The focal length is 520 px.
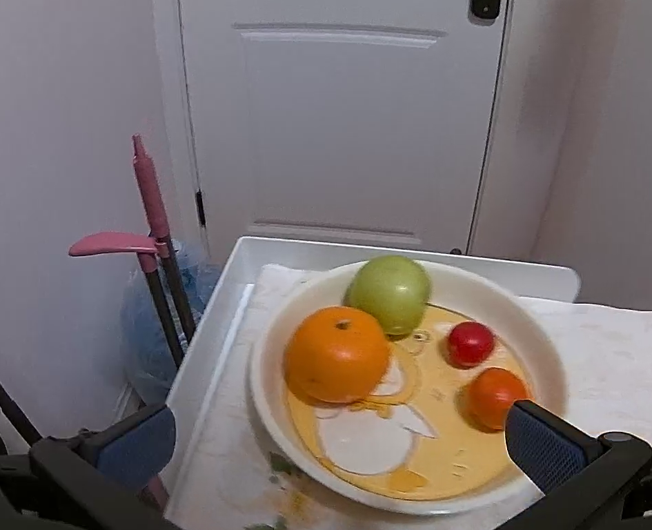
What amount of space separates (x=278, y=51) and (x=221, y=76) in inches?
6.34

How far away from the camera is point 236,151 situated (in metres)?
1.342

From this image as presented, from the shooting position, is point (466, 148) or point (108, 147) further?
point (466, 148)

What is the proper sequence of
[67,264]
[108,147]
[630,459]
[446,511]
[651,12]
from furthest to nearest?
1. [108,147]
2. [67,264]
3. [651,12]
4. [446,511]
5. [630,459]

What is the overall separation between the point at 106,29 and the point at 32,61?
259mm

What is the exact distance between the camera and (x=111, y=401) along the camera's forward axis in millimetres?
1115

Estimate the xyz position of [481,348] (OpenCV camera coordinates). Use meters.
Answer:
(0.104, 0.055, 0.332)

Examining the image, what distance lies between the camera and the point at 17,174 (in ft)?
2.430

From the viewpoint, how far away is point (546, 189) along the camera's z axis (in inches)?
50.72

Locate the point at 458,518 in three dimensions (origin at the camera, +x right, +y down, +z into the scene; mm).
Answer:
(74, 142, 259)

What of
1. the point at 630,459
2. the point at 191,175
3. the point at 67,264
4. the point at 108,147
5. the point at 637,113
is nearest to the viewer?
the point at 630,459

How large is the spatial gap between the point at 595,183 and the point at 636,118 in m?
0.218

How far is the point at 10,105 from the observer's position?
2.272ft

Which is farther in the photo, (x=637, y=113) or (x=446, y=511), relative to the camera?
(x=637, y=113)

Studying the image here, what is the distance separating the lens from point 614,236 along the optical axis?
34.66 inches

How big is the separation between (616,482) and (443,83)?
1.204 meters

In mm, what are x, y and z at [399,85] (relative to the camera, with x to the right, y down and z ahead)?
(174, -432, 1177)

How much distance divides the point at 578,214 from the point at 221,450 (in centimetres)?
104.2

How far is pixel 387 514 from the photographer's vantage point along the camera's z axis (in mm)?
263

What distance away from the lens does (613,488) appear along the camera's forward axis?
71 millimetres

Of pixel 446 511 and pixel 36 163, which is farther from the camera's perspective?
pixel 36 163

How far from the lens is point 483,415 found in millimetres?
289

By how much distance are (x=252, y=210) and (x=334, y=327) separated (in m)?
1.190
